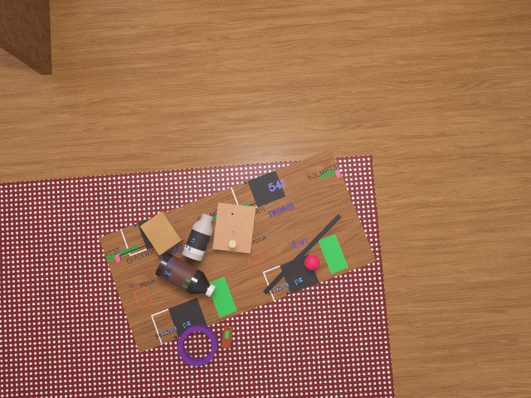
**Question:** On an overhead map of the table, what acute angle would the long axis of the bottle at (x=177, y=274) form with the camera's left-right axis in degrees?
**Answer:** 28

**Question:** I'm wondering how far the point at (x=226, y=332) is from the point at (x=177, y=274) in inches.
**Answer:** 8

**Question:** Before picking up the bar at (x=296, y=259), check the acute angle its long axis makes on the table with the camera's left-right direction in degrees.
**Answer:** 45

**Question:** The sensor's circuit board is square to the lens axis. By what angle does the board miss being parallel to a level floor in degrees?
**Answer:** 4

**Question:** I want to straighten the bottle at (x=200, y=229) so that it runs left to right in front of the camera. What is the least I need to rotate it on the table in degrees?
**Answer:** 69

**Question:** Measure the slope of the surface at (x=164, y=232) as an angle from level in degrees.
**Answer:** 0

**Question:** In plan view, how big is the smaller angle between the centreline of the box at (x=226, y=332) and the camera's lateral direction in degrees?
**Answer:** 82

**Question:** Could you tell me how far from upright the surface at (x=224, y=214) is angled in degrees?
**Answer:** 90

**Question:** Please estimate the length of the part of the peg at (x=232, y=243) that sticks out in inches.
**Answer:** 1

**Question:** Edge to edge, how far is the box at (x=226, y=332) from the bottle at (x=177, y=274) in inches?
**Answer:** 4

